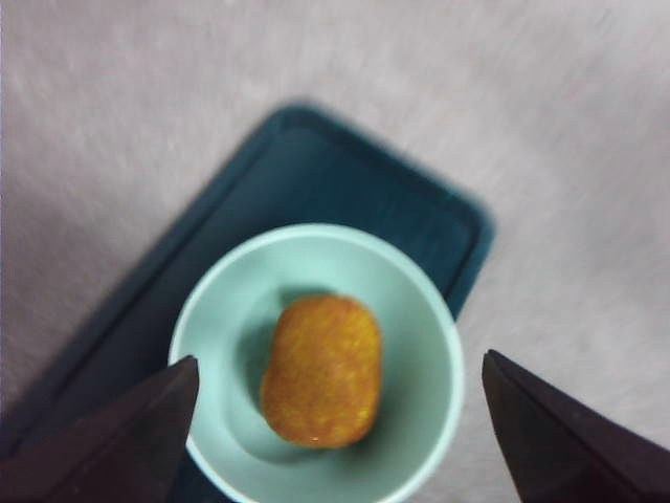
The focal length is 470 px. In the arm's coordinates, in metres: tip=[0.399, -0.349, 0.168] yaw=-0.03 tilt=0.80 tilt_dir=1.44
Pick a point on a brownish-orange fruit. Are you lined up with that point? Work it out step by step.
Brownish-orange fruit: at (319, 369)
Where the gripper would land if lowered straight down: (325, 409)
Gap right in the image ~ -0.003 m
Gap up in the image ~ 0.017 m
Image right, in the arm's axes = (cos(yaw), sin(yaw)) = (cos(-0.03), sin(-0.03)) = (1.000, -0.030)
Image up, in the arm's axes = (-sin(yaw), cos(yaw)) = (0.030, 1.000)
Move = gap right * image right + gap up * image up = -0.003 * (1.000, -0.030) + 0.017 * (0.030, 1.000) = (-0.002, 0.017) m
Goal = tip + move = (0.399, -0.349) + (-0.002, 0.017) = (0.397, -0.332) m
Distance to move = sqrt((-0.002)**2 + 0.017**2) = 0.017 m
Lined up (within 0.02 m)? 0.017 < 0.02, so yes
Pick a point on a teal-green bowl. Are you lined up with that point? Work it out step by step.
Teal-green bowl: at (418, 315)
Where the gripper would land if lowered straight down: (325, 409)
Gap right in the image ~ 0.045 m
Gap up in the image ~ 0.044 m
Image right, in the arm's axes = (cos(yaw), sin(yaw)) = (cos(-0.03), sin(-0.03)) = (1.000, -0.030)
Image up, in the arm's axes = (-sin(yaw), cos(yaw)) = (0.030, 1.000)
Move = gap right * image right + gap up * image up = 0.045 * (1.000, -0.030) + 0.044 * (0.030, 1.000) = (0.046, 0.043) m
Goal = tip + move = (0.399, -0.349) + (0.046, 0.043) = (0.445, -0.306) m
Distance to move = sqrt(0.046**2 + 0.043**2) = 0.063 m
Lined up (within 0.02 m)? 0.063 >= 0.02, so no
